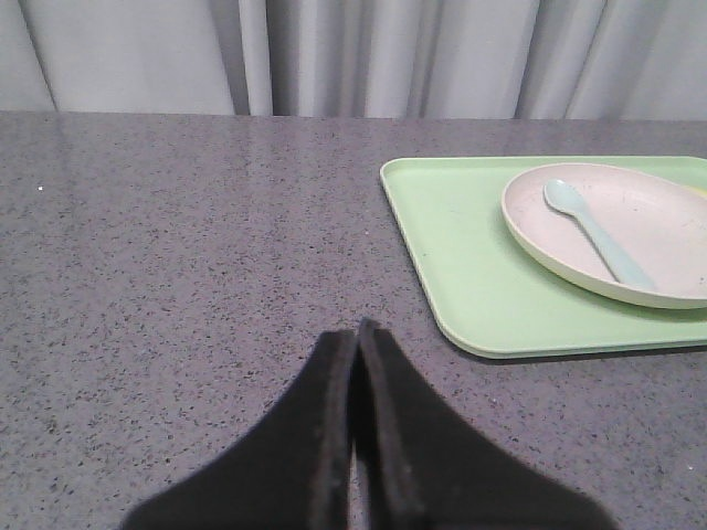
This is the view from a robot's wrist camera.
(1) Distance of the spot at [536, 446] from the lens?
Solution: 29.2cm
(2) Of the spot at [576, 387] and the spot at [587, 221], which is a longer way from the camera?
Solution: The spot at [587, 221]
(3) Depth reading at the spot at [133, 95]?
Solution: 61.8cm
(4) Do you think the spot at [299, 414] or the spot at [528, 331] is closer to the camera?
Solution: The spot at [299, 414]
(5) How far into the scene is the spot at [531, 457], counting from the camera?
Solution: 28.7cm
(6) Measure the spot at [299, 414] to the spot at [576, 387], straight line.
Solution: 29.1cm
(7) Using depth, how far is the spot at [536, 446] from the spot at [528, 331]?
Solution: 8.8cm
